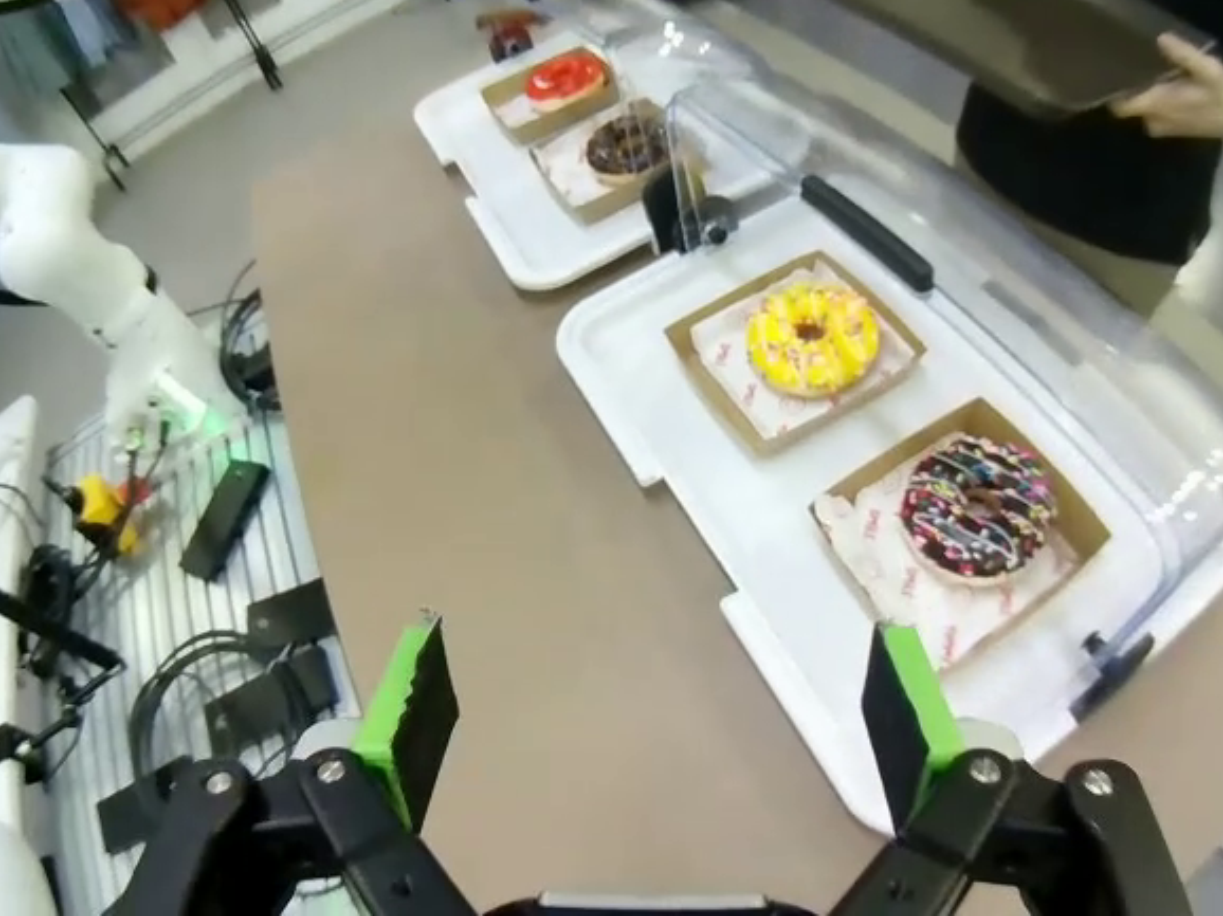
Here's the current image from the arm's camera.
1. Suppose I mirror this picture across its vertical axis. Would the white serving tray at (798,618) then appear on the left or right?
left
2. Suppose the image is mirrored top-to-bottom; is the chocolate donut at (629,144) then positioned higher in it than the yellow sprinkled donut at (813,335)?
no
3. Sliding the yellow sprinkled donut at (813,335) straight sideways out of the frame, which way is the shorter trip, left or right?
right
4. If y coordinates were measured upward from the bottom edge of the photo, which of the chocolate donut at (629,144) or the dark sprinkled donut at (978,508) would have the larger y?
the chocolate donut
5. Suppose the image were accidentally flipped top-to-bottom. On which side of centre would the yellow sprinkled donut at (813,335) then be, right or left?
right
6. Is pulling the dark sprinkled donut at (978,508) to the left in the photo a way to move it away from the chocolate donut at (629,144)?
no
